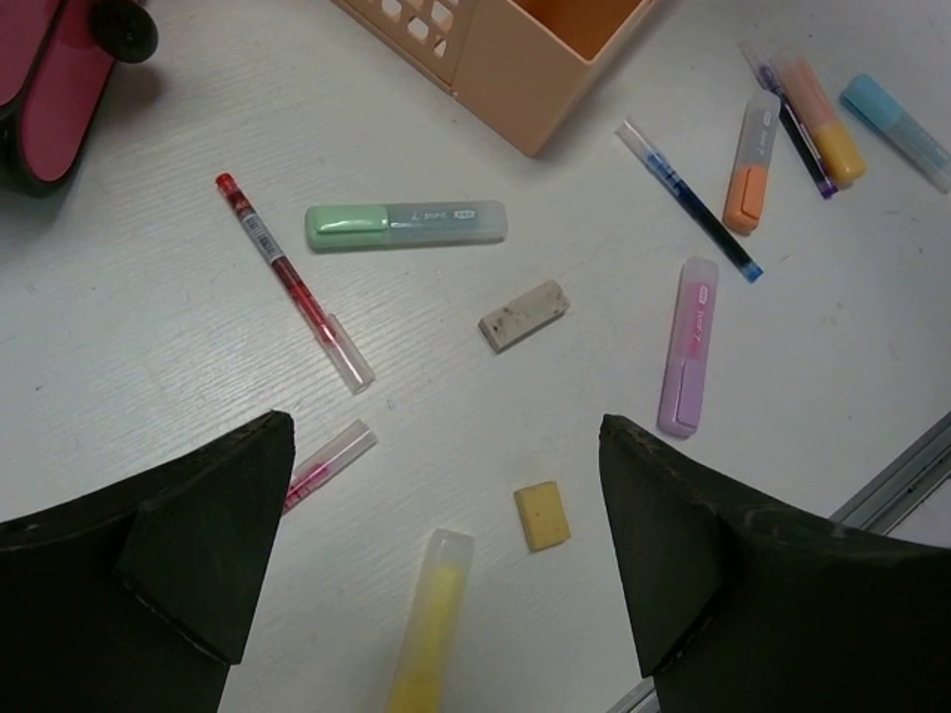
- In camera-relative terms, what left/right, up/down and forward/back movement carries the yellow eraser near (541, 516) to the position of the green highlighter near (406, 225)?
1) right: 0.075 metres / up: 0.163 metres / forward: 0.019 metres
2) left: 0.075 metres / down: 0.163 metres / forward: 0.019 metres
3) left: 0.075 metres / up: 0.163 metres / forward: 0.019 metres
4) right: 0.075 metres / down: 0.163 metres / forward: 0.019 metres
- 3
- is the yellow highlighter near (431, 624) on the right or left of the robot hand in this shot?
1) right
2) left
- 2
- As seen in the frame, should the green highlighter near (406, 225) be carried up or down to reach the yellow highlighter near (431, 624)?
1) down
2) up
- 1
